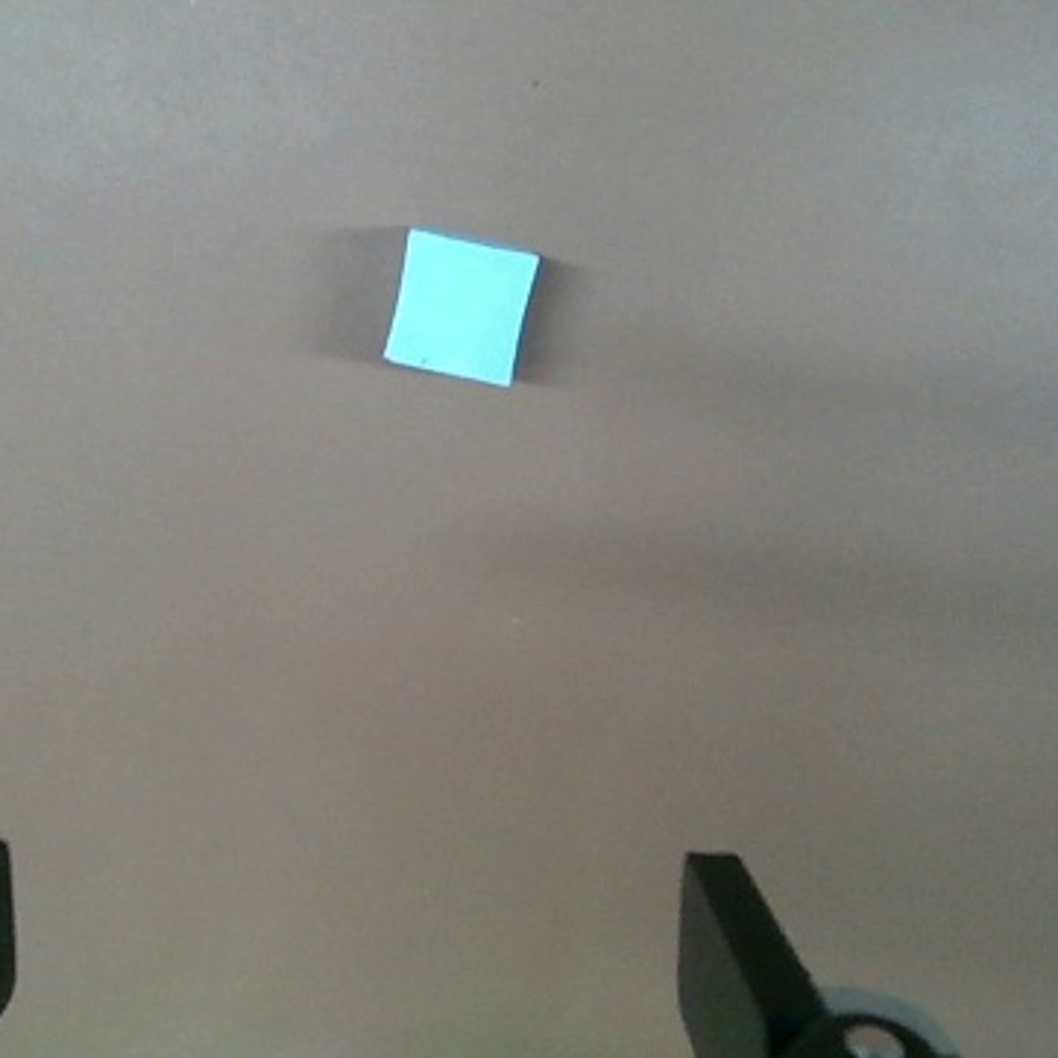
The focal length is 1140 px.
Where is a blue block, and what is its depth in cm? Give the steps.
Pixel: (464, 291)
Opposite edges: (447, 374), (474, 245)
Span in the image = √((474 - 447)² + (374 - 245)²) = 132 px
Actual span ≈ 5.8 cm
Depth = focal length · actual span / span in the image = 1140 · 5.8 / 132 = 50.1 cm
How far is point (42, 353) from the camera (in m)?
0.579
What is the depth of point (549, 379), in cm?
57.4
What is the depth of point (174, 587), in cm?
60.7
